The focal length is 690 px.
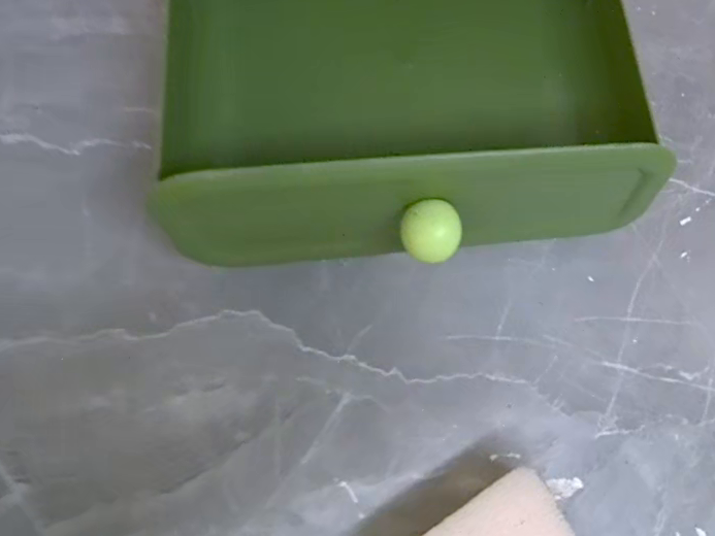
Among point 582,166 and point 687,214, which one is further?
point 687,214

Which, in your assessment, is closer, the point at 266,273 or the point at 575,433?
the point at 575,433

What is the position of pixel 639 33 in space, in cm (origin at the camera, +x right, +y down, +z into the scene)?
(15.3, -12.0, 34.8)

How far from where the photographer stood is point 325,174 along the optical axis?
9.58 inches

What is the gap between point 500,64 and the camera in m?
0.325

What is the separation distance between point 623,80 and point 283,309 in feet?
0.573

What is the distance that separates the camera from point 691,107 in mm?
329

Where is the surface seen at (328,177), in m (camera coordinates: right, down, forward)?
(-0.008, -0.029, 0.244)

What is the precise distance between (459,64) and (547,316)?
121 millimetres

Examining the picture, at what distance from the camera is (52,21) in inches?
14.33

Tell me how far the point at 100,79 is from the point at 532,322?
0.225 metres

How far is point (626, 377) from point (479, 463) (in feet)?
0.236

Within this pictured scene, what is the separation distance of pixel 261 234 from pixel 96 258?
80 millimetres

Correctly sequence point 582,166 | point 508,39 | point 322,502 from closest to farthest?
point 582,166 < point 322,502 < point 508,39

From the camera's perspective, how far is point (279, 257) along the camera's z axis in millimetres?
297

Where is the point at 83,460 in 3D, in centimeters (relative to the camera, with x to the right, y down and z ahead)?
(-9.5, 6.5, 28.7)

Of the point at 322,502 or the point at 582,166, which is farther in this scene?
the point at 322,502

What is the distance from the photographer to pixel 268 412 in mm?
288

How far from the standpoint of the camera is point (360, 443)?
28.2 cm

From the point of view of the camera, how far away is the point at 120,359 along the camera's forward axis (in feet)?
0.983

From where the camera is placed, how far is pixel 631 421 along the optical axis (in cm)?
27.5

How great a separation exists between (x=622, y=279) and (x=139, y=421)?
0.205 metres

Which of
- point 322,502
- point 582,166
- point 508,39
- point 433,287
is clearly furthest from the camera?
point 508,39
